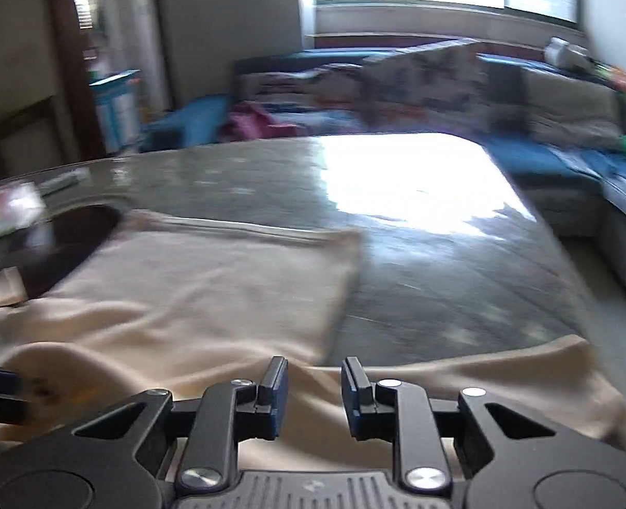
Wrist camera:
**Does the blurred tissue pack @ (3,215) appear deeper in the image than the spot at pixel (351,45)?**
No

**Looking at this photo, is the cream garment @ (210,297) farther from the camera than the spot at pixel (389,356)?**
Yes

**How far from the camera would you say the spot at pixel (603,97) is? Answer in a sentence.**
The camera sees the spot at pixel (603,97) at a depth of 149.2 cm.

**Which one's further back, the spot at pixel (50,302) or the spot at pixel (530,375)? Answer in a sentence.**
Of the spot at pixel (50,302) and the spot at pixel (530,375), the one sitting further away is the spot at pixel (50,302).

